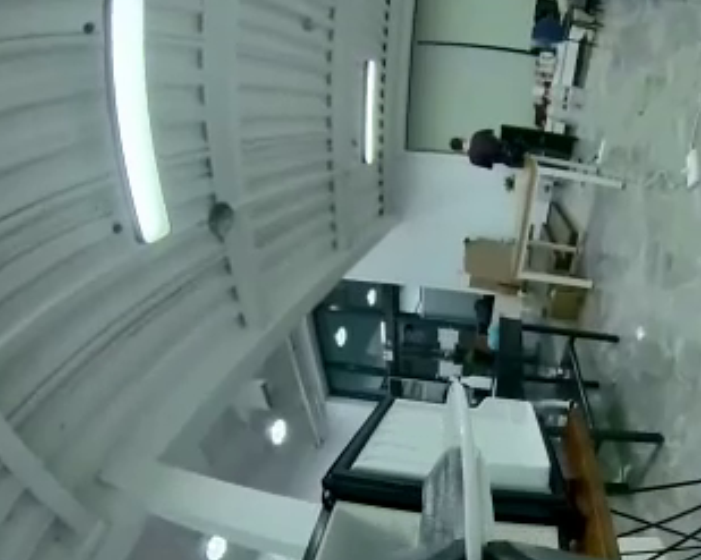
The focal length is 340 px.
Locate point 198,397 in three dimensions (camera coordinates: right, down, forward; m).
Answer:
(-1.259, 0.865, 2.722)

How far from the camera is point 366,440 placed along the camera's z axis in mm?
781

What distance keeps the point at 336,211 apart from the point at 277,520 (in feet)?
15.262

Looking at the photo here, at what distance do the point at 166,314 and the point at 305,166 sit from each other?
8.763 feet

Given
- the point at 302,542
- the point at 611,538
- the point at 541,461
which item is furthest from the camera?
the point at 302,542

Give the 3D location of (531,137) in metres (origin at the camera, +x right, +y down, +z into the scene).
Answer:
(2.569, -2.351, 4.822)

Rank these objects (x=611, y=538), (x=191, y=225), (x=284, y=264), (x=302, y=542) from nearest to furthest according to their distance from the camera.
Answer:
(x=611, y=538), (x=302, y=542), (x=191, y=225), (x=284, y=264)

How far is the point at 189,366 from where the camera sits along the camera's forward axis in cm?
300.5

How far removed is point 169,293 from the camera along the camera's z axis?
2.848m

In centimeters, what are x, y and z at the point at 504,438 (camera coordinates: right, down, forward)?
(34.8, 36.6, 68.1)

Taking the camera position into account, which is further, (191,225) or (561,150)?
(561,150)

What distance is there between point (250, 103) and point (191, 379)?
2636mm

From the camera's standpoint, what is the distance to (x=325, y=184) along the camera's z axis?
17.281ft

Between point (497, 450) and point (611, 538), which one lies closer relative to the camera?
point (611, 538)

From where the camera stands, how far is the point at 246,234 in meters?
3.375

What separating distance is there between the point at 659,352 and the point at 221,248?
363.9 centimetres

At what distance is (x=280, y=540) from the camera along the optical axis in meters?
1.450

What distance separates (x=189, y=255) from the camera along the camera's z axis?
119.94 inches

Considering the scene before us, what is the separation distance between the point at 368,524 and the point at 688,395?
1720mm

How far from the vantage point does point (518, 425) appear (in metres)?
0.737

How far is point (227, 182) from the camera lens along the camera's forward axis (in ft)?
10.522

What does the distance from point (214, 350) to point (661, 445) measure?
3641 mm
